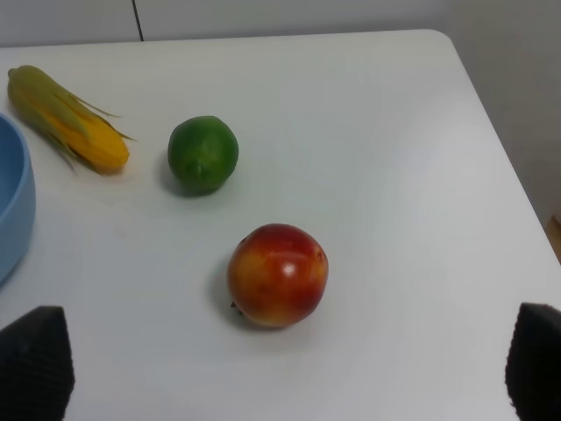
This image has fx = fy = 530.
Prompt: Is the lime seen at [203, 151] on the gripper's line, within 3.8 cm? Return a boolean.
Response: false

